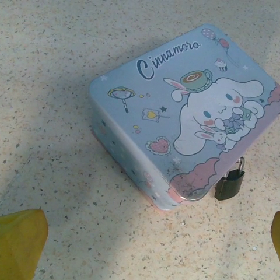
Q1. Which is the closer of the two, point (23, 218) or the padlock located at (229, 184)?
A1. point (23, 218)

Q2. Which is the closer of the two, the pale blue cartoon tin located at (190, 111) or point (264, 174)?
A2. the pale blue cartoon tin located at (190, 111)

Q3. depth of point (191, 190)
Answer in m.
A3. roughly 0.164 m

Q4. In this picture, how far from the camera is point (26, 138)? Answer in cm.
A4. roughly 23.8 cm

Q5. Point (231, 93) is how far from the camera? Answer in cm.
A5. roughly 21.4 cm

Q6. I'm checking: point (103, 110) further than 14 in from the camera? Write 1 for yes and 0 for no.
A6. 0

